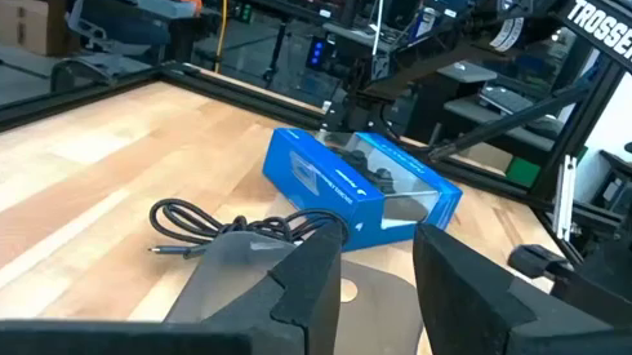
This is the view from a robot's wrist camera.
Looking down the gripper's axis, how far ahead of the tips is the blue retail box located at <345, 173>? ~344 mm
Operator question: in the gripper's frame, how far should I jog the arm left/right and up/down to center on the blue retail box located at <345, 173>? 5 mm to the left; 108 mm down
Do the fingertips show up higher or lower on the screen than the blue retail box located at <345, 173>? lower
